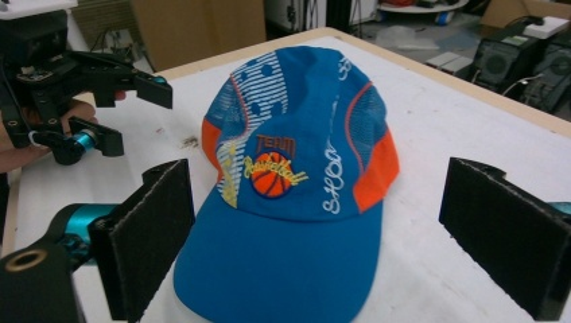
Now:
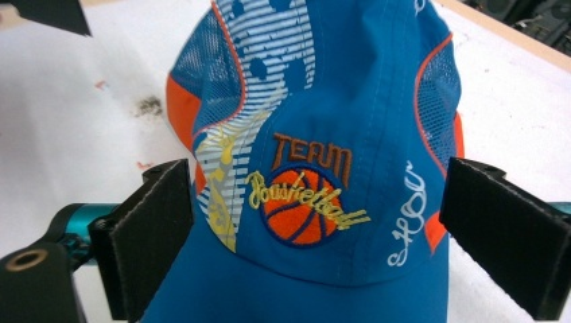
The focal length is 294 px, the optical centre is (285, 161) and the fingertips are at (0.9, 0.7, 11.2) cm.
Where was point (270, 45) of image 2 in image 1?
[262, 94]
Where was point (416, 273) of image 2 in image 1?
[349, 221]
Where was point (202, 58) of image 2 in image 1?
[224, 106]
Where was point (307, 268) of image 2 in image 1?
[276, 212]
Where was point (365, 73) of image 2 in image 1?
[302, 101]
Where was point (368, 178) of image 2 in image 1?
[304, 153]
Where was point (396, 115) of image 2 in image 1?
[318, 120]
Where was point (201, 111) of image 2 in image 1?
[221, 134]
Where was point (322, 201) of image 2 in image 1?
[281, 168]
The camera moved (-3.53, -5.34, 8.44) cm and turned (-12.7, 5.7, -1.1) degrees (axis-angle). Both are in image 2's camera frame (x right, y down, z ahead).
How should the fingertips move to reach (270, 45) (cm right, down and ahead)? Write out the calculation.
Match in image 1: (262, 94)
Lens distortion: small
Corrected for the turn = (262, 94) rotated by (12.7, -5.7, 1.1) degrees = (231, 18)
Disparity in x = 231 − 270 = -39 px
Pixels from centre = 231 − 285 = -54 px
Depth = (focal length × move right − pixels from centre × move ahead) ÷ disparity = (294 × (-3.53) − (-54) × 8.44) ÷ (-39) = (-1037.82 − (-455.76)) ÷ (-39) = -582.06 ÷ (-39) = 14.9 cm
Right of the camera = (x − centre x) × depth ÷ focal length = (270 − 285) × 14.9 ÷ 294 = -0.8 cm
Down from the camera = (y − centre y) × depth ÷ focal length = (45 − 161) × 14.9 ÷ 294 = -5.9 cm
From the fingertips = (right, down, depth) − fingertips = (-0.8, -5.9, 14.9) − (0.9, 0.7, 11.2) = (-1.7, -6.6, 3.7) cm
Between the fingers? no
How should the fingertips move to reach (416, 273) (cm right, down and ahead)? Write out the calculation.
Match in image 1: (349, 221)
Lens distortion: small
Corrected for the turn = (349, 221) rotated by (12.7, -5.7, 1.1) degrees = (317, 155)
Disparity in y = 155 − 273 = -118 px
Pixels from centre = 155 − 161 = -6 px
Depth = (focal length × move down − pixels from centre × move ahead) ÷ disparity = (294 × (-5.34) − (-6) × 8.44) ÷ (-118) = (-1569.96 − (-50.64)) ÷ (-118) = -1519.32 ÷ (-118) = 12.9 cm
Right of the camera = (x − centre x) × depth ÷ focal length = (416 − 285) × 12.9 ÷ 294 = 5.7 cm
Down from the camera = (y − centre y) × depth ÷ focal length = (273 − 161) × 12.9 ÷ 294 = 4.9 cm
From the fingertips = (right, down, depth) − fingertips = (5.7, 4.9, 12.9) − (0.9, 0.7, 11.2) = (4.8, 4.2, 1.7) cm
Between the fingers? no
